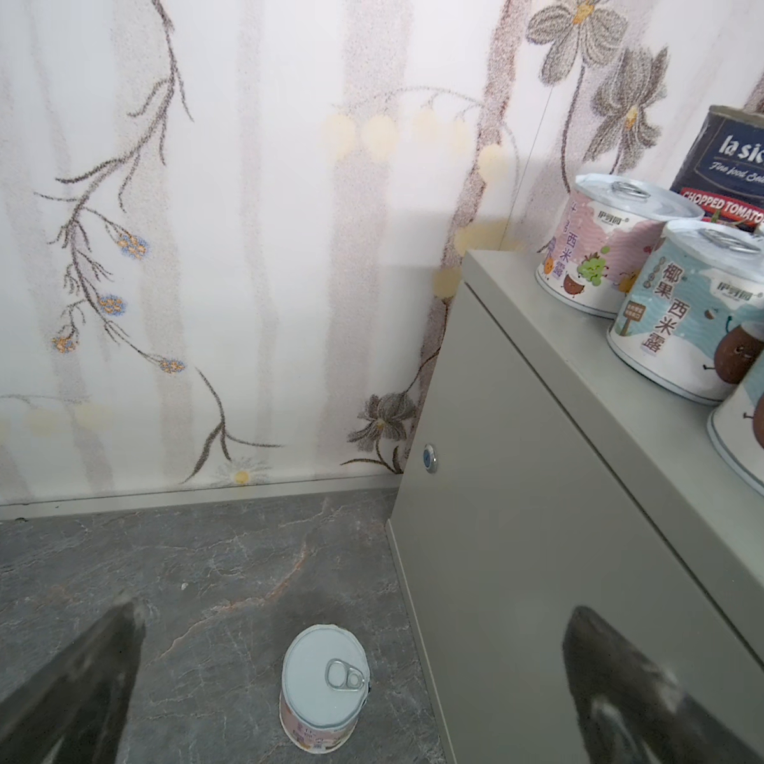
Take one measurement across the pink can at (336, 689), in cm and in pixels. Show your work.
Actual size ≈ 7.4 cm
Edge pixels: (280, 686), (368, 692)
Size in pixels = √((368 − 280)² + (692 − 686)²) = 88 px
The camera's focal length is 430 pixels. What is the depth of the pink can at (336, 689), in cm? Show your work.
Distance from the camera = focal length × actual size / size in pixels = 430 × 7.4 / 88 = 36.2 cm
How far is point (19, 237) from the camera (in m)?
0.36
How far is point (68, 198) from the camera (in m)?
0.35
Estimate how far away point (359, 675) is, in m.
0.36
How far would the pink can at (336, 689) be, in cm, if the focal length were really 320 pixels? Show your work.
Distance from the camera = focal length × actual size / size in pixels = 320 × 7.4 / 88 = 26.9 cm
